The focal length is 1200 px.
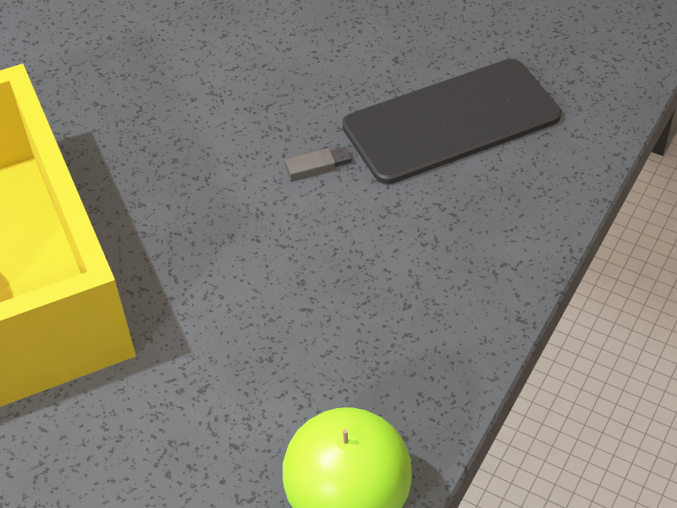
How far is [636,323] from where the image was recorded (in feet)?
5.95

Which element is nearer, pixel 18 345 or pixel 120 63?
pixel 18 345

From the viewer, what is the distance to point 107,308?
68.8 cm

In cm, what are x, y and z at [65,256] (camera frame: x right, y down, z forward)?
(-17.7, 0.1, 77.8)

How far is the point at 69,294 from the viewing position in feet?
2.19

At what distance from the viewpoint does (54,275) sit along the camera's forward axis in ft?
2.52

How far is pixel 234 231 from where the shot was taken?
79.2 centimetres

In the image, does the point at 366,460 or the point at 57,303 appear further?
the point at 57,303

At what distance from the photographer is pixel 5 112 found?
2.614ft

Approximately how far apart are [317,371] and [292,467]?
4.17 inches

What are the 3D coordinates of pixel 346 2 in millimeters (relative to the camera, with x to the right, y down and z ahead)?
(6, -196, 937)

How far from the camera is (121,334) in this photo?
2.329 ft

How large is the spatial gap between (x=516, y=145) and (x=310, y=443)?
308 millimetres

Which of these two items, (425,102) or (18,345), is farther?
(425,102)

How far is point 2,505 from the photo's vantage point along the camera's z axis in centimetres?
66.9

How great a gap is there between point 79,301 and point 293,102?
262 millimetres

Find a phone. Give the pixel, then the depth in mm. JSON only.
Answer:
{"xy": [450, 120], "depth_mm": 840}
